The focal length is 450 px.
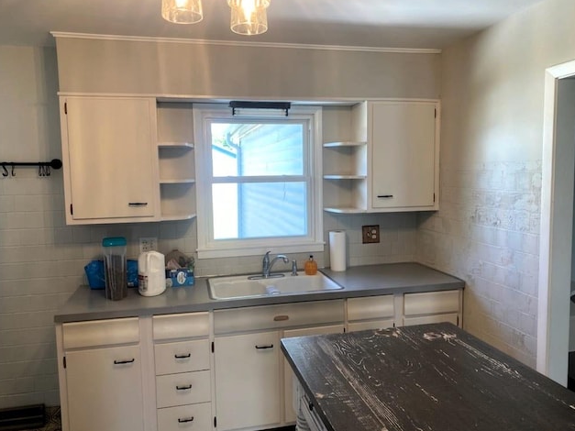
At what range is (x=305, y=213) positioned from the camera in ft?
10.7

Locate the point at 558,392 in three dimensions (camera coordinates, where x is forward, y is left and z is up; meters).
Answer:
(1.43, -0.86, -0.56)

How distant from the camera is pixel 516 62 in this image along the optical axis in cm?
238

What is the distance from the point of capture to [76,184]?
8.54 ft

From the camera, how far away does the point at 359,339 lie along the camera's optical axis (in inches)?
74.1

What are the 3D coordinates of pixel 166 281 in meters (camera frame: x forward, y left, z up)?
(2.82, 0.75, -0.41)

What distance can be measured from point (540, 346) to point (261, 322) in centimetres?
146

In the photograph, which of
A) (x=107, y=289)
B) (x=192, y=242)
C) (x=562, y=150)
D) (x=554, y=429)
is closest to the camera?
(x=554, y=429)

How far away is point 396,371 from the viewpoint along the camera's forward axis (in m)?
1.59

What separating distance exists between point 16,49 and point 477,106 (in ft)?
9.26

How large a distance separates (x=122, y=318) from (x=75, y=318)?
0.76 feet

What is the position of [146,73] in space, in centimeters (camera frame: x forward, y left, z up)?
(264, 83, 83)

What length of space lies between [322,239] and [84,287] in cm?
162

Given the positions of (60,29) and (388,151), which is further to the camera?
(388,151)

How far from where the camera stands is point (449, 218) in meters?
3.03

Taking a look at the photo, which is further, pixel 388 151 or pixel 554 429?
pixel 388 151

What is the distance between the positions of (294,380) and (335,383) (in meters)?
0.32

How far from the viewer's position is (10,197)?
9.32 feet

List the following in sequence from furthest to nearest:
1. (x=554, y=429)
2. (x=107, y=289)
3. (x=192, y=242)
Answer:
(x=192, y=242) > (x=107, y=289) > (x=554, y=429)

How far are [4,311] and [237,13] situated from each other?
2545mm

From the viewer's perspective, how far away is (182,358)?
8.23 ft

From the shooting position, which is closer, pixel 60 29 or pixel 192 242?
pixel 60 29

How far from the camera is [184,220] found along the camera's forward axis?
3006 mm
